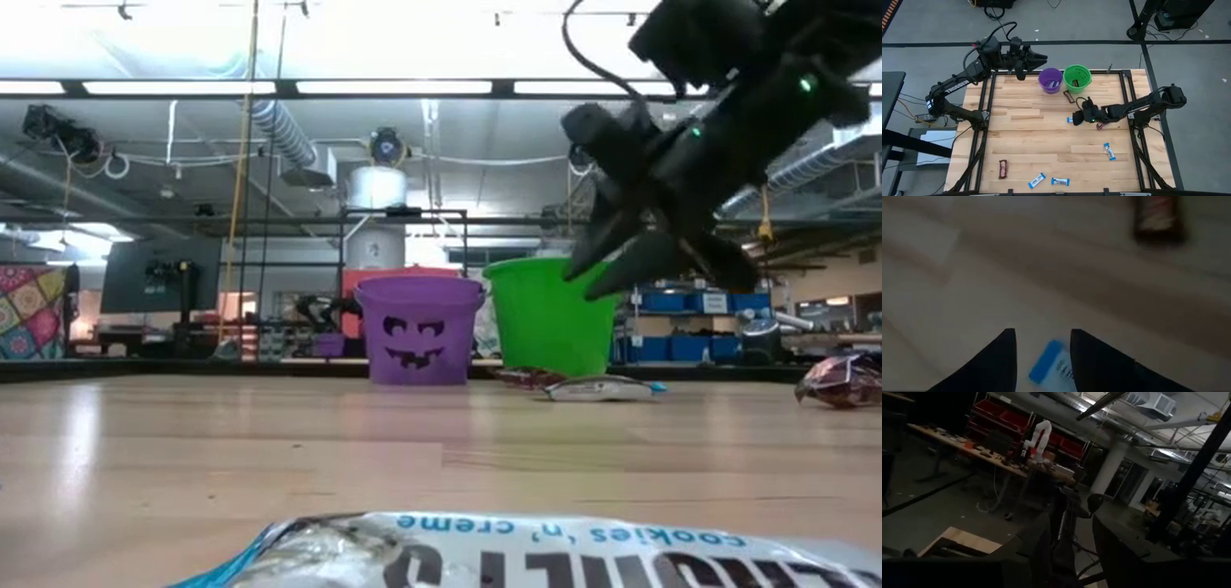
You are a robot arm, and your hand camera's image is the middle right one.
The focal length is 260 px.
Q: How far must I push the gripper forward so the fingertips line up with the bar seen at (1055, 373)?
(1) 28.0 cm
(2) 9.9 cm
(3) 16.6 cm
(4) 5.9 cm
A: 4
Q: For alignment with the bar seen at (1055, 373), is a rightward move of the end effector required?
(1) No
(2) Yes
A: 2
